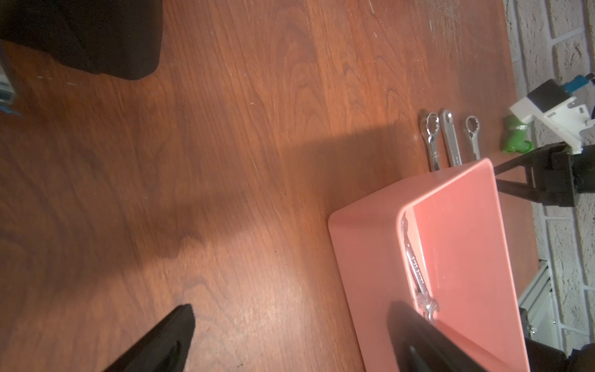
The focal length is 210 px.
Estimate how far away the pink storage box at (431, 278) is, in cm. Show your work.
Real size ≈ 17.1 cm
Opposite edges: (346, 294), (509, 264)
Apparent size = √((509 − 346)² + (294 − 264)²) = 166 px
Depth = focal length × real size / apparent size = 210 × 17.1 / 166 = 21.6 cm
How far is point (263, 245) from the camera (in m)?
0.173
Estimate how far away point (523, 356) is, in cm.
21.1
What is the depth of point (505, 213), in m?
0.424
